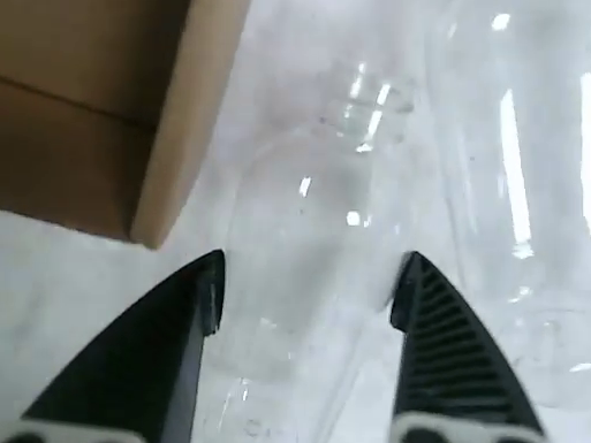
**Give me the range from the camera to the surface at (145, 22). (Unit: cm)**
The surface at (145, 22) sits about 12.9 centimeters away.

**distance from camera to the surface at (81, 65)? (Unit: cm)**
It's roughly 13.2 centimeters from the lens.

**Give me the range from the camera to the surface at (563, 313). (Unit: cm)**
16.9 centimeters from the camera.

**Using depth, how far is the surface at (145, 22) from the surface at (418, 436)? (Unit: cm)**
About 11.2 centimeters.

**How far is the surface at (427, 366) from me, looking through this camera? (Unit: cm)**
Around 9.7 centimeters.

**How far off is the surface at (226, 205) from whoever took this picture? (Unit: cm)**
Looks like 15.5 centimeters.

